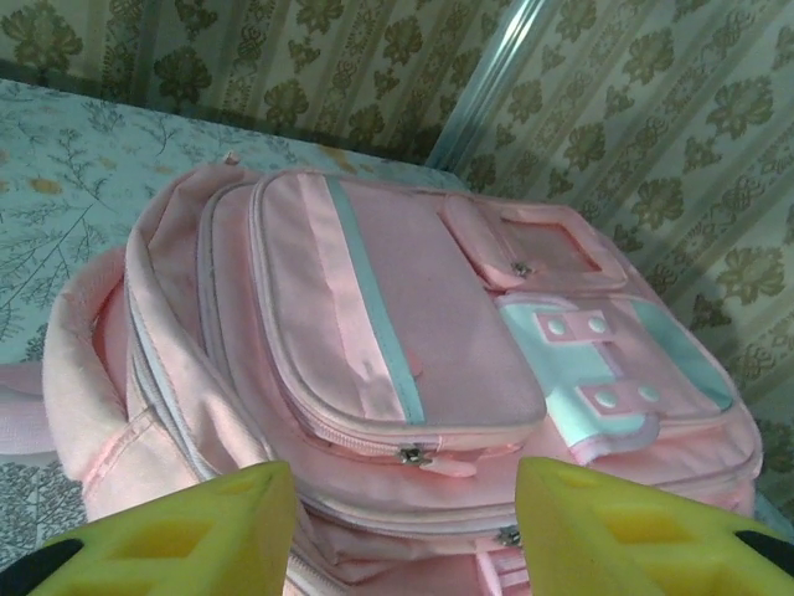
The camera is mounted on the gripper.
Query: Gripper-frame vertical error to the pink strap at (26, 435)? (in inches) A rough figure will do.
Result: 3 in down
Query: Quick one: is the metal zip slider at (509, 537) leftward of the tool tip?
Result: no
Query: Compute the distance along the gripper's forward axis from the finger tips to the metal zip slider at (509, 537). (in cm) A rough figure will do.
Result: around 9 cm
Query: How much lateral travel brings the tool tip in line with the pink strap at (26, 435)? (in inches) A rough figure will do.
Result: 7 in left
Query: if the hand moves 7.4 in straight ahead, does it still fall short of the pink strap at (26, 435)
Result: no
